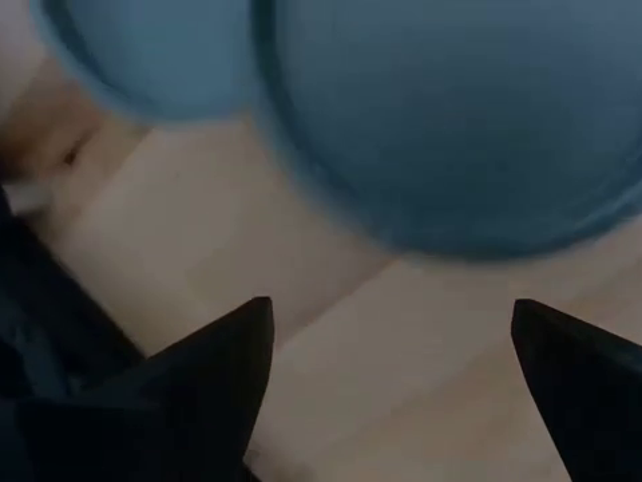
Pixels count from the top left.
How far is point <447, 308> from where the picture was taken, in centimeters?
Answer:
Measured from the camera, point <447, 308> is 15.8 centimeters away.
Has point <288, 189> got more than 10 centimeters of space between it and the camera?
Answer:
yep
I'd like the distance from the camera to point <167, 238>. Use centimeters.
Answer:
Looking through the camera, point <167, 238> is about 17.5 centimeters away.
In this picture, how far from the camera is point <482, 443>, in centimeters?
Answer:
Point <482, 443> sits 17.2 centimeters from the camera.
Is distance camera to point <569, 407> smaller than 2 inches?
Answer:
nope
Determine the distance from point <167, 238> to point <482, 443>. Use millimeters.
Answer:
Going straight from point <167, 238> to point <482, 443> covers 152 millimeters.
